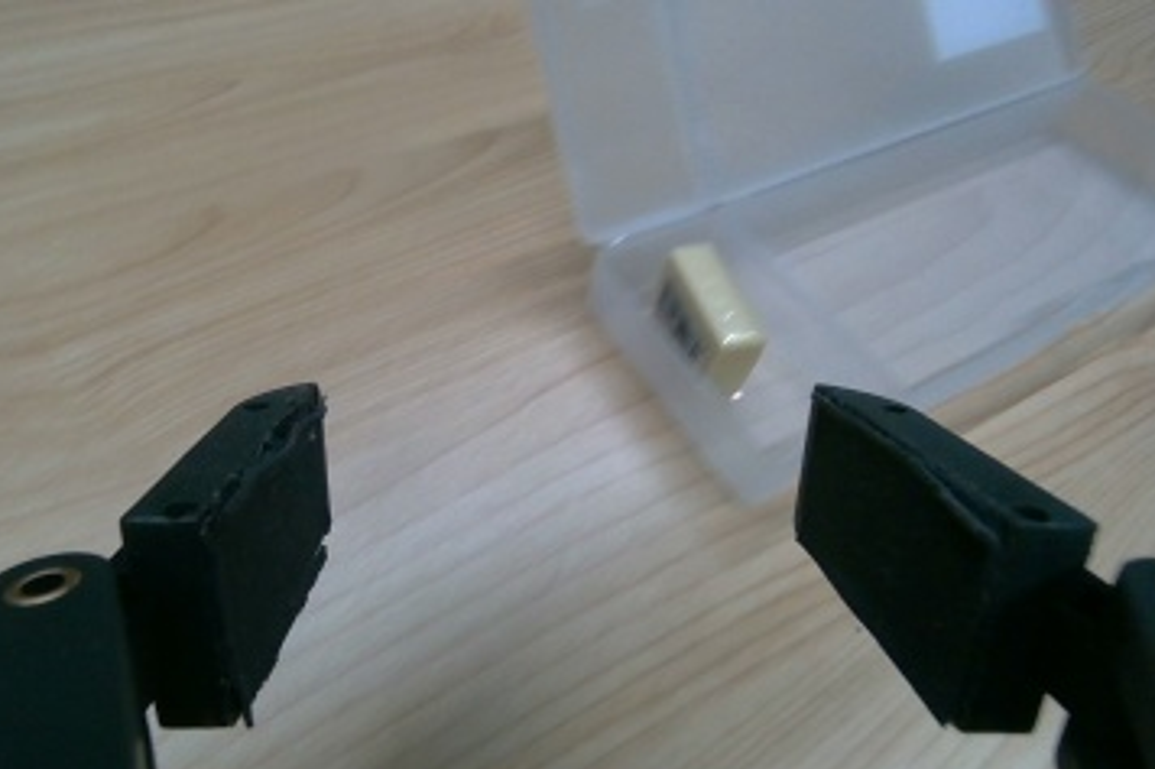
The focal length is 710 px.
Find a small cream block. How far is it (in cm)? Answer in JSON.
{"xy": [708, 319], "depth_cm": 17.0}
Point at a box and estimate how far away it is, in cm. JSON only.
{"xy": [926, 186], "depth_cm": 23.9}
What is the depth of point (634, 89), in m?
0.180
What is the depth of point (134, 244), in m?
0.197
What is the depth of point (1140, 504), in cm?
17.3
